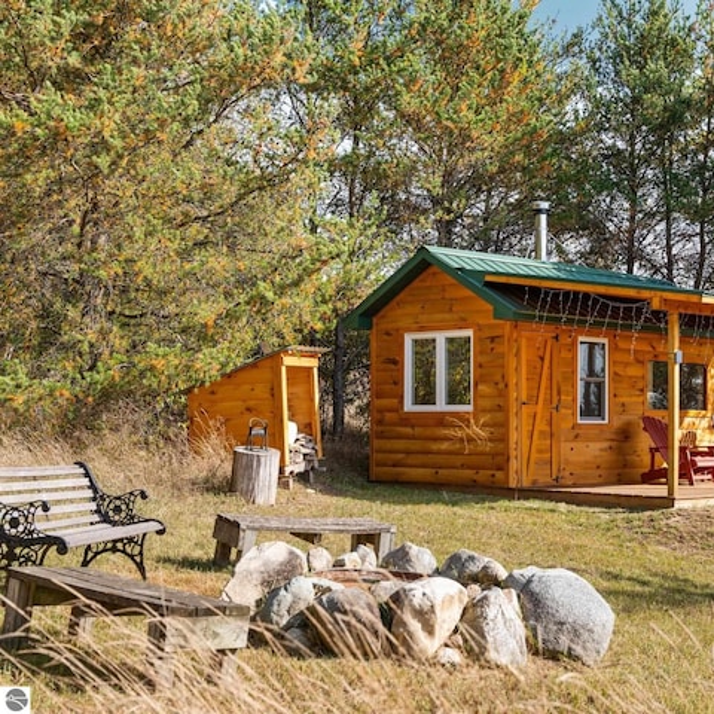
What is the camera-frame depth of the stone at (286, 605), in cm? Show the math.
Opposite edges: (259, 623), (313, 578)
Actual span parallel to the image plane ≈ 38.9 cm
Span in the image = √((313 - 259)² + (623 - 578)²) = 70 px
Focal length ≈ 1080 px
Depth = focal length · actual span / span in the image = 1080 · 38.9 / 70 = 600.2 cm
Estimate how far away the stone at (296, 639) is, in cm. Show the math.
Opposite edges: (299, 617), (299, 657)
Actual span parallel to the image plane ≈ 21.6 cm
Span in the image = 657 - 617 = 40 px
Depth = focal length · actual span / span in the image = 1080 · 21.6 / 40 = 583.2 cm
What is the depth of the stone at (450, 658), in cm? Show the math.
Opposite edges: (433, 659), (464, 659)
Actual span parallel to the image plane ≈ 15.8 cm
Span in the image = 464 - 433 = 31 px
Depth = focal length · actual span / span in the image = 1080 · 15.8 / 31 = 550.5 cm
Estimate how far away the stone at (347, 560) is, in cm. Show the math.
Opposite edges: (333, 564), (362, 564)
Actual span parallel to the image plane ≈ 19.7 cm
Span in the image = 362 - 333 = 29 px
Depth = focal length · actual span / span in the image = 1080 · 19.7 / 29 = 733.7 cm
